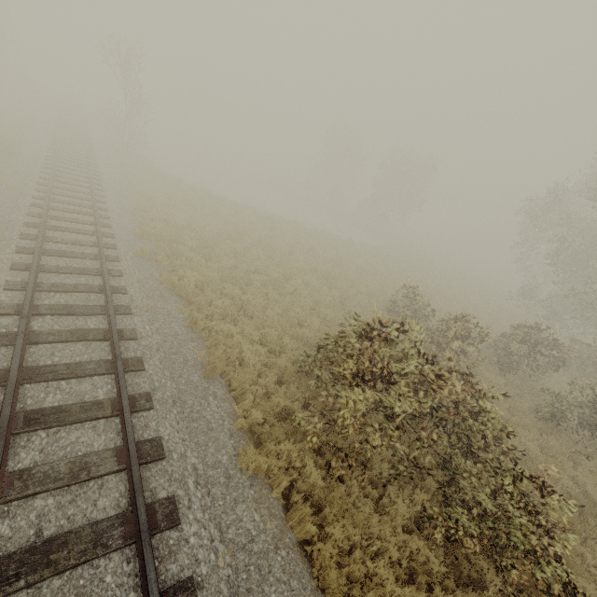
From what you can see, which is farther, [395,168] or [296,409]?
[395,168]

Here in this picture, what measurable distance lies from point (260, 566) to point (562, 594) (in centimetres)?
453

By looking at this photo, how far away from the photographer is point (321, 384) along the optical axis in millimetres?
7504

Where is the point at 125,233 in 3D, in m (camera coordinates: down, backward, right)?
(-2.61, -12.02, -6.97)

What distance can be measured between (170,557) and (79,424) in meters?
2.53

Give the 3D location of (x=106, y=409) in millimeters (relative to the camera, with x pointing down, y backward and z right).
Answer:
(1945, -5207, -3344)

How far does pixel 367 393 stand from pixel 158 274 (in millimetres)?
8225

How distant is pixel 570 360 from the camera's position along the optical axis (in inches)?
658

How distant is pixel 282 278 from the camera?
14938mm

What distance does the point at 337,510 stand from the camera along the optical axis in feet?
17.9

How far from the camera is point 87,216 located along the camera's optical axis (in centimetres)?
1189

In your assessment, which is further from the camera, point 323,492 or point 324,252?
point 324,252

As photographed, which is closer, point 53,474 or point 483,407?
point 53,474

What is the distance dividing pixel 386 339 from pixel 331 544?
366cm

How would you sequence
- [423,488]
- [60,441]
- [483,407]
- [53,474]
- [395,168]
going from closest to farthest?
[53,474] → [60,441] → [483,407] → [423,488] → [395,168]

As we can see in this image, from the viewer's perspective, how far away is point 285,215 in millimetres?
30953

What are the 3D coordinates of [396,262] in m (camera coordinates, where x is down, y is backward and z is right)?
(-3.27, -27.20, 8.97)

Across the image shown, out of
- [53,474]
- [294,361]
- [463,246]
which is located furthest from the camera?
[463,246]

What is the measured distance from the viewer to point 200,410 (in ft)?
20.0

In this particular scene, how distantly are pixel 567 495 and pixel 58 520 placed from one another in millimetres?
11417
